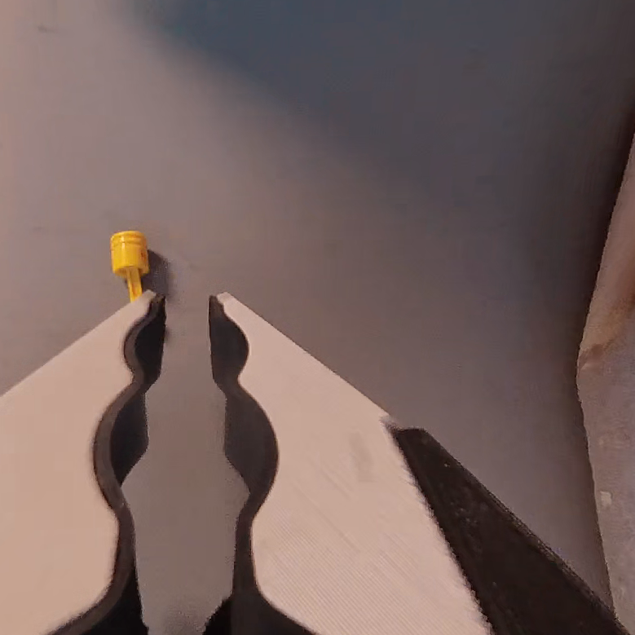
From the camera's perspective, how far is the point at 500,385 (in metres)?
0.190

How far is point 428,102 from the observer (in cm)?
21.2

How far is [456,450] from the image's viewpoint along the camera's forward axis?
18.2 cm

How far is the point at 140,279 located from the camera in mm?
173

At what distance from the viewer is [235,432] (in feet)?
0.356

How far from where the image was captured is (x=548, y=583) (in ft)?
0.256

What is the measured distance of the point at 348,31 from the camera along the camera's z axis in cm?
21.3

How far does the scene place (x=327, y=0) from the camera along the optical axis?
0.706 feet
